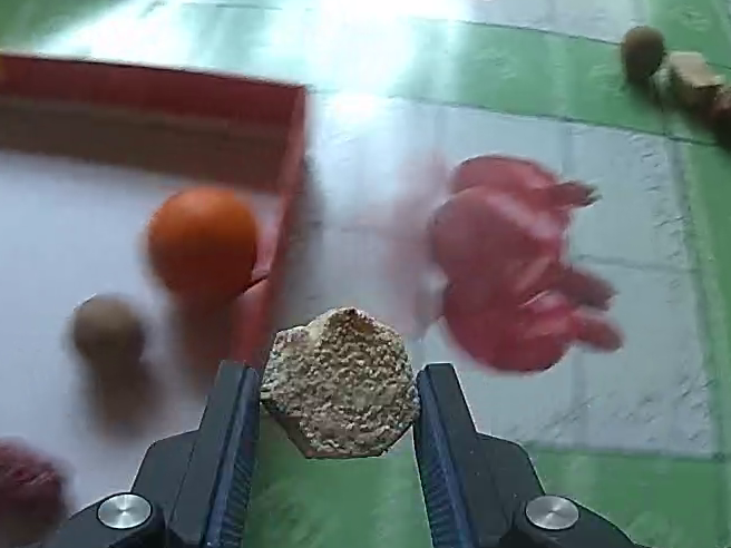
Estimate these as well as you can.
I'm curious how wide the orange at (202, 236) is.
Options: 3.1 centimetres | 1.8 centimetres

3.1 centimetres

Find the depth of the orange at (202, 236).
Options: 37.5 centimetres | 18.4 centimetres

18.4 centimetres

